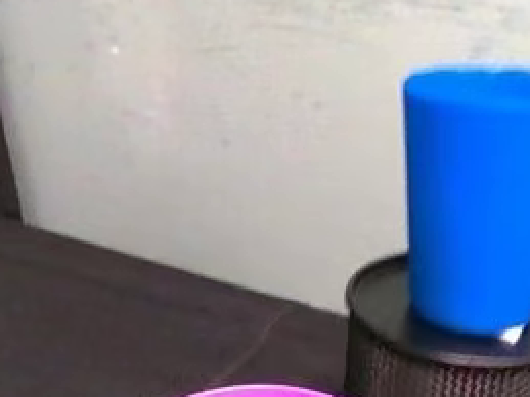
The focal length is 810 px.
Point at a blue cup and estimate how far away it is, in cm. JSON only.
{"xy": [494, 136], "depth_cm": 24.3}
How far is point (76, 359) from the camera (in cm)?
44.4
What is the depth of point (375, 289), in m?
0.31
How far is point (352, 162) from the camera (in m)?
0.75
